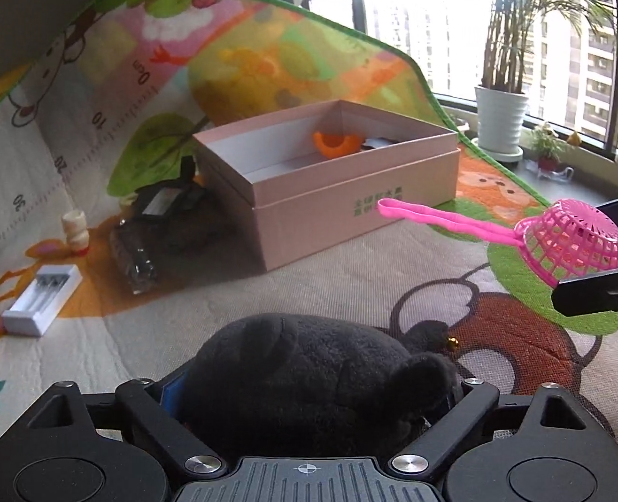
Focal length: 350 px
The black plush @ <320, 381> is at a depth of 9.0 cm.
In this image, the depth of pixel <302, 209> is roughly 24.0 cm.
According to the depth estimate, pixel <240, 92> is 46.5 cm from the camera.
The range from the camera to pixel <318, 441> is 8.5 cm.
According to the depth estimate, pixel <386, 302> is 21.8 cm from the camera.
